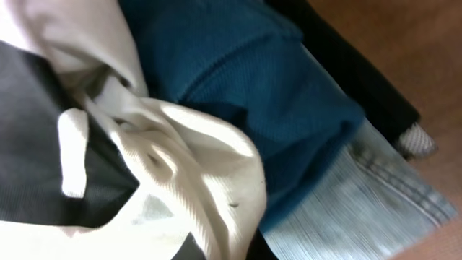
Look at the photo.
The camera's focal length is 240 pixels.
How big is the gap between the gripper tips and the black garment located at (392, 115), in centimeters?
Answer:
11.1 centimeters
